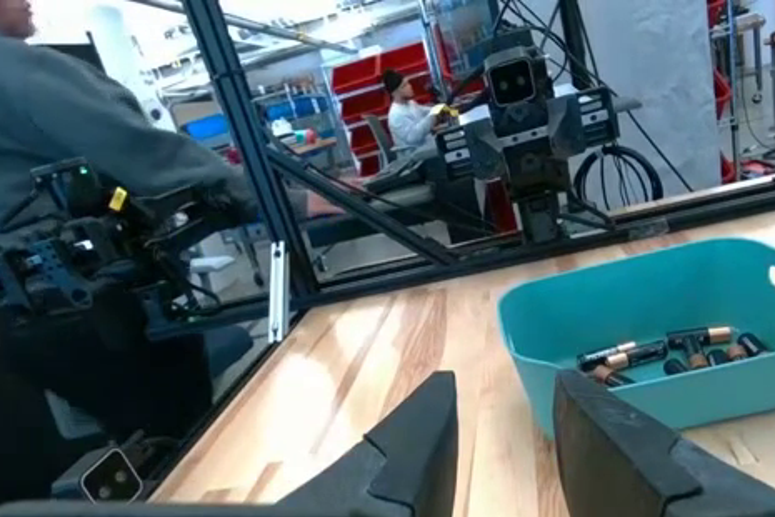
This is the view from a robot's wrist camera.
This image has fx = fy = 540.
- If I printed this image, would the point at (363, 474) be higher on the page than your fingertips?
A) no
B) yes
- A
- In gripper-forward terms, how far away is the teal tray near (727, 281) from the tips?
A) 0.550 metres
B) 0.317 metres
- B
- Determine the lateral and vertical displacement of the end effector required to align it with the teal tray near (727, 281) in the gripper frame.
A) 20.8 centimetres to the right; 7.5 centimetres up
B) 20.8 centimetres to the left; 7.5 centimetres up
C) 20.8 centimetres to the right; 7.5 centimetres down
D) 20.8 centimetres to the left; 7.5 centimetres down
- C
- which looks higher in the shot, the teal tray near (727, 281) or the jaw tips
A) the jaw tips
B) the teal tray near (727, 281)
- B
